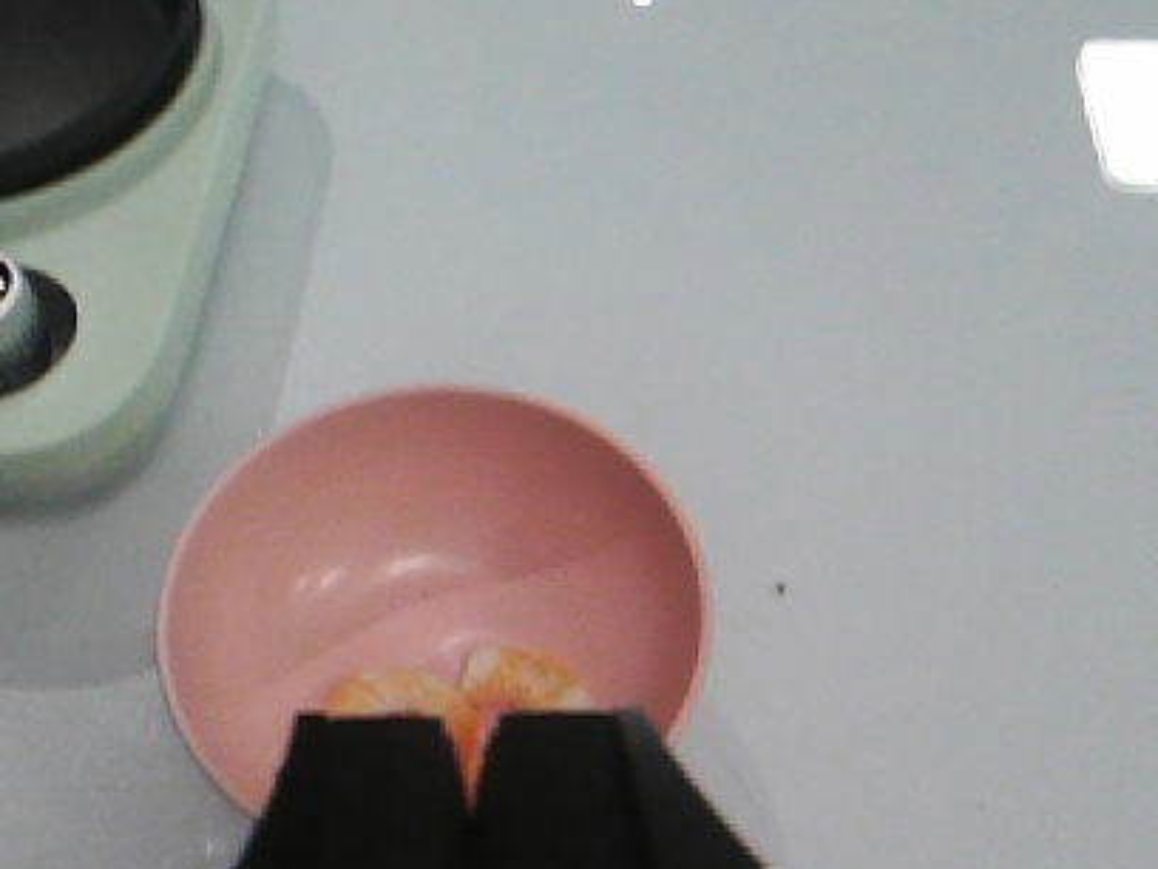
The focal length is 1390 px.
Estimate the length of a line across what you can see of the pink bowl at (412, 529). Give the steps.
Real size ≈ 13.5 cm
Edges: (156, 633), (691, 530)
Size in the image = √((691 − 156)² + (633 − 530)²) = 545 px
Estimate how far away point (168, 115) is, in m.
0.448
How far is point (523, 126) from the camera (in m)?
0.525
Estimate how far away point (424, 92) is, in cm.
53.7
